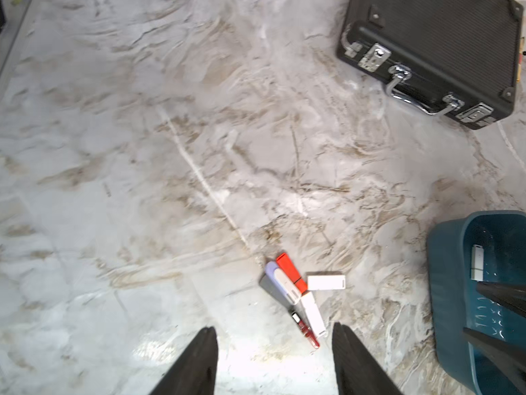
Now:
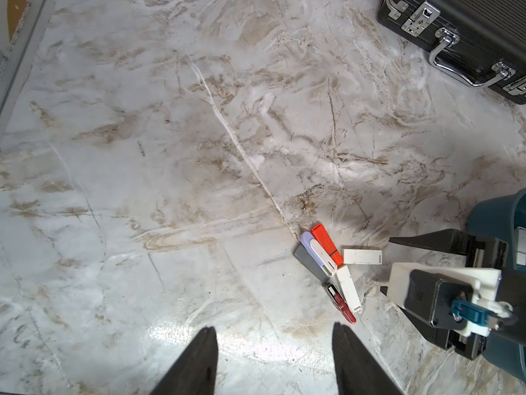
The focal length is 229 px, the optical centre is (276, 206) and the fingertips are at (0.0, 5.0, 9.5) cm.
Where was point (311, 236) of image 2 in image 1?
[276, 266]
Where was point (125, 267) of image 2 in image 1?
[91, 306]
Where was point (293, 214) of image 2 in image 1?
[258, 245]
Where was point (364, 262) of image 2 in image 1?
[328, 287]
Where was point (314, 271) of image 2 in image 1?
[280, 299]
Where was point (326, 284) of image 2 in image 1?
[291, 311]
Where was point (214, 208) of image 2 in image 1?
[180, 243]
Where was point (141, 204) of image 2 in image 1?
[107, 243]
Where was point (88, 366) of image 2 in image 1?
out of view
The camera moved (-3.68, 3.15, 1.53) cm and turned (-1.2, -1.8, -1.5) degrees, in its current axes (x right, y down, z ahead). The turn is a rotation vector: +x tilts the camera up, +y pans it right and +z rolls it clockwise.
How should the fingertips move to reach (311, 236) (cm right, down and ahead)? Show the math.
In image 1: (276, 266)
Lens distortion: small
Without the rotation = (276, 266) rotated by (1.2, 1.8, 1.5) degrees = (282, 261)
Shift in x = 282 - 311 = -29 px
Pixels from centre = 282 - 276 = 6 px
Depth = (focal length * move right - pixels from centre * move ahead) / shift = (229 * (-3.68) - 6 * 1.53) / (-29) = (-842.72 - 9.18) / (-29) = -851.9 / (-29) = 29.4 cm
Right of the camera: about 4.5 cm
Down from the camera: about 3.7 cm
From the fingertips = (right, down, depth) - fingertips = (4.5, 3.7, 29.4) - (0.0, 5.0, 9.5) = (4.5, -1.3, 19.9) cm
Is that point where the fingertips would close? no
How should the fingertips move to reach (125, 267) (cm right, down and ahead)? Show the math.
In image 1: (91, 306)
Lens distortion: small, but non-square pixels can throw off triangulation
Depth by eye: about 24.5 cm
Right of the camera: about -16.2 cm
Down from the camera: about 6.2 cm
From the fingertips = (right, down, depth) - fingertips = (-16.2, 6.2, 24.5) - (0.0, 5.0, 9.5) = (-16.2, 1.2, 15.0) cm
Is that point where the fingertips would close? no
